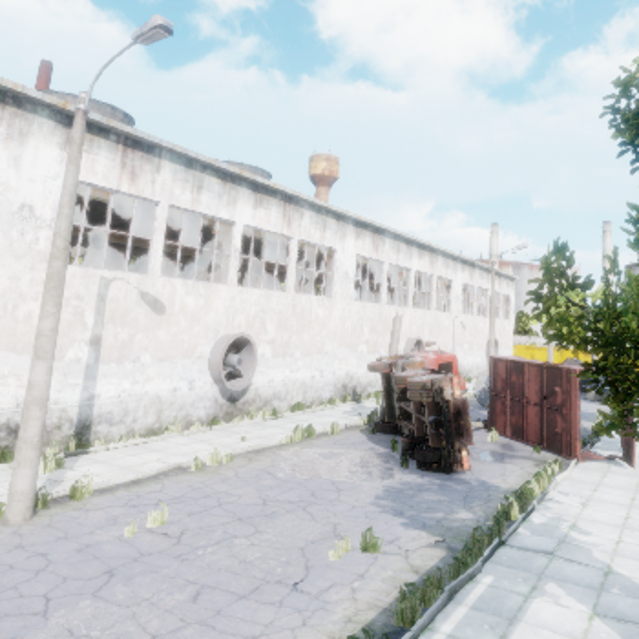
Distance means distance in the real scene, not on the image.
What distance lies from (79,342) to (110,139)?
644 cm

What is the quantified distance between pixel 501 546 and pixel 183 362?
44.0 feet

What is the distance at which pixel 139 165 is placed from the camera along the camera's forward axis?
64.9ft

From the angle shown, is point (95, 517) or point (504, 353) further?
point (504, 353)

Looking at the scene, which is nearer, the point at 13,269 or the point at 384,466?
the point at 13,269

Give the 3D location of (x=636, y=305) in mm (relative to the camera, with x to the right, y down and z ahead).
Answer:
(4057, -199, 7292)

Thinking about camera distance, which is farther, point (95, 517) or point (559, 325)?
point (95, 517)

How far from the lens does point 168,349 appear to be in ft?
71.4

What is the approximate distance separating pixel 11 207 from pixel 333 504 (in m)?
11.6

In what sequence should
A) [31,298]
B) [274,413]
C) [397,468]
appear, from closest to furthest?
[31,298] < [397,468] < [274,413]

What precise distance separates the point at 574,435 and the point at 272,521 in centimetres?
1229

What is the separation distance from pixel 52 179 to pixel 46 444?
25.0ft

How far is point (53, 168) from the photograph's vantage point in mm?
17265

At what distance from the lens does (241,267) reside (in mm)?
52593

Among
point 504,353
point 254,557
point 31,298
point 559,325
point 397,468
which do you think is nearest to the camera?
point 559,325

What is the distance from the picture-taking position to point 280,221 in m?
26.6

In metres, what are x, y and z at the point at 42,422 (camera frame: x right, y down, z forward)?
(-5.57, 1.94, 12.88)

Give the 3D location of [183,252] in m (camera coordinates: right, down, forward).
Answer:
(-9.67, -5.07, 42.55)

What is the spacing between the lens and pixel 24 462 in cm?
1274

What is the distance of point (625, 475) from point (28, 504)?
55.3 ft

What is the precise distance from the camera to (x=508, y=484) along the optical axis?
17.5 metres

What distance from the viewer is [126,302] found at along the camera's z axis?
20.0 m

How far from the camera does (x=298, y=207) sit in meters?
27.7
